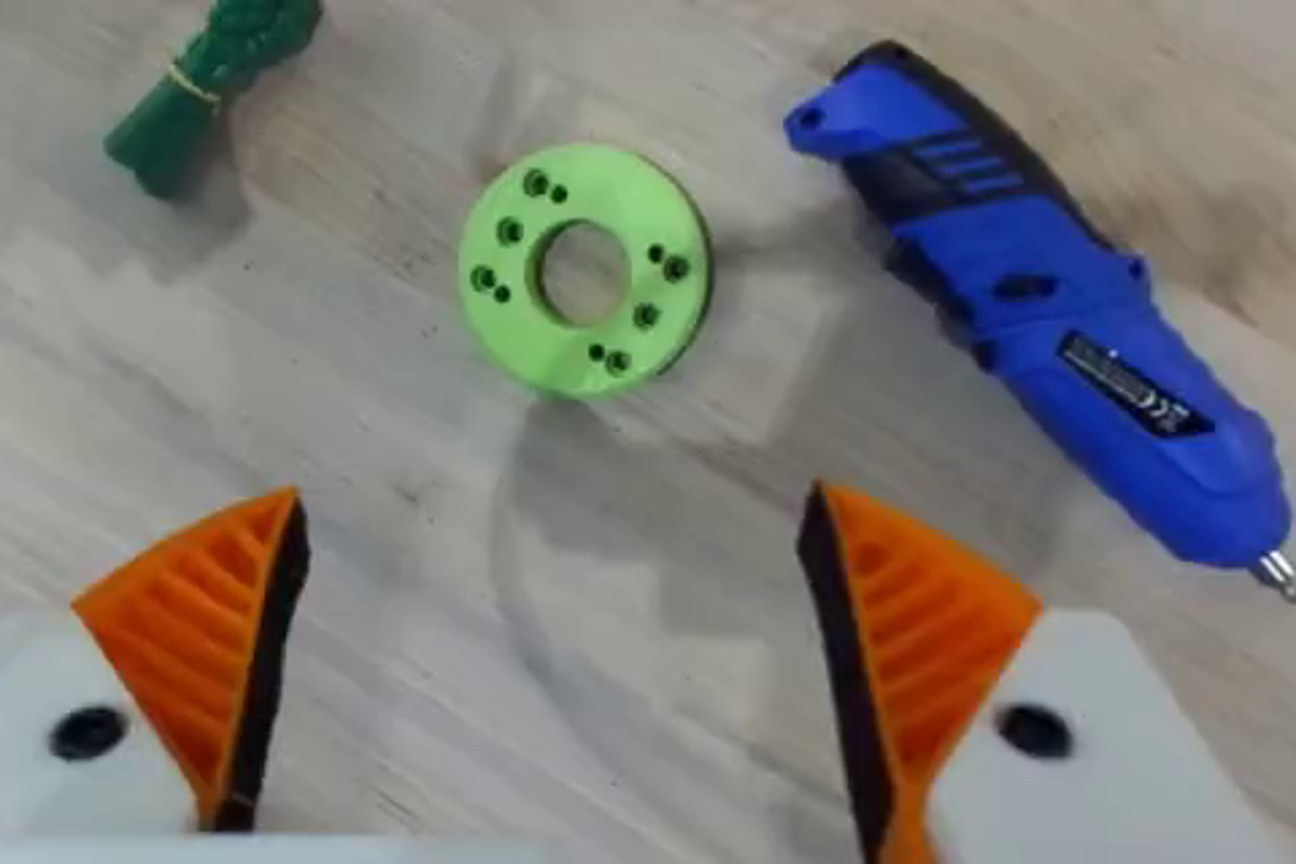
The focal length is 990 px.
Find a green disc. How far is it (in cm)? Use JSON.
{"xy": [581, 184], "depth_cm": 34.3}
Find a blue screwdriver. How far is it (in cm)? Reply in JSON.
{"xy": [1043, 295], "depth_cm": 30.4}
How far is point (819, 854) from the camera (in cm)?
39.7
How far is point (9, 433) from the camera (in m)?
0.433
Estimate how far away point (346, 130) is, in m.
0.376
